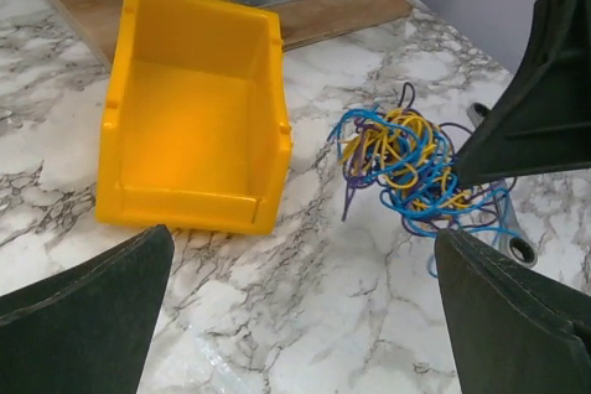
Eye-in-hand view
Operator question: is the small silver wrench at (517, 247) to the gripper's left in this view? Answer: No
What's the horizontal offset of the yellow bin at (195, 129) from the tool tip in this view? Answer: Left 0.105 m
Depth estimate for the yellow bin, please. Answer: 0.409 m
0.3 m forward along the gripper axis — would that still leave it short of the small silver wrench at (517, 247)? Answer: No
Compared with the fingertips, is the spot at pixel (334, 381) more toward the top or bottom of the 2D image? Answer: Bottom
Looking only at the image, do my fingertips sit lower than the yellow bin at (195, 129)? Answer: Yes
